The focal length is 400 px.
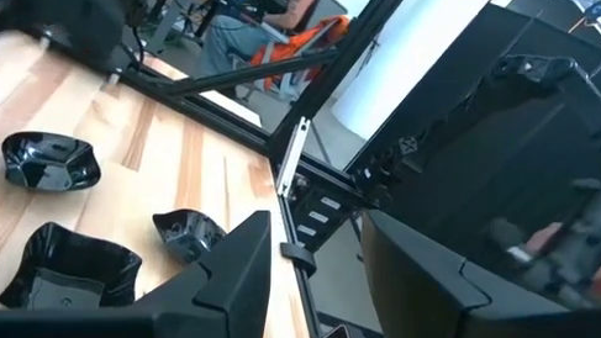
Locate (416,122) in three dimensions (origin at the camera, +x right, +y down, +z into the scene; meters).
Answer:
(0.810, -0.326, 2.836)

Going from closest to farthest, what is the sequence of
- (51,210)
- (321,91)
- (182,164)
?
1. (51,210)
2. (182,164)
3. (321,91)

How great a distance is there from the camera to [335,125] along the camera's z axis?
4047 millimetres

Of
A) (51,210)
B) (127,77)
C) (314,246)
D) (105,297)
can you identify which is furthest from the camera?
(314,246)

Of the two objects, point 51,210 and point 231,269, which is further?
point 51,210

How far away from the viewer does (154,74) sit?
0.686 meters

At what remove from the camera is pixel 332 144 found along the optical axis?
11.735ft

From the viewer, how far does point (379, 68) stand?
12.813ft

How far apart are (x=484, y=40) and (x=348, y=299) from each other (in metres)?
1.831

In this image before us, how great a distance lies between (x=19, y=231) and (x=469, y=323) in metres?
0.384

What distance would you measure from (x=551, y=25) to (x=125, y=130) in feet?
8.145

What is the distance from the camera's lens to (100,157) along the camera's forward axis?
47.2 centimetres

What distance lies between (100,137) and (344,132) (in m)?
3.621

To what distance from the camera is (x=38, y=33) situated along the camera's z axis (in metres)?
0.587

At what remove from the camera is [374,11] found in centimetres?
64.7

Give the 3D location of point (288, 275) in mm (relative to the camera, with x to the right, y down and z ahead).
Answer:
(-17, 139, 524)

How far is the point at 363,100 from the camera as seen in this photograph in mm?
3994

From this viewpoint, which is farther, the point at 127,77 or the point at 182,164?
the point at 127,77

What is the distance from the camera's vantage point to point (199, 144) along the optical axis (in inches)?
25.38

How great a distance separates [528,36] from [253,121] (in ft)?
7.069

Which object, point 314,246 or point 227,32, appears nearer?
point 314,246

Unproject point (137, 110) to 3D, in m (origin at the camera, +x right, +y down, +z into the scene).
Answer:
(-0.255, -0.092, 0.611)

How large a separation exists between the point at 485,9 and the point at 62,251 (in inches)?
117.36
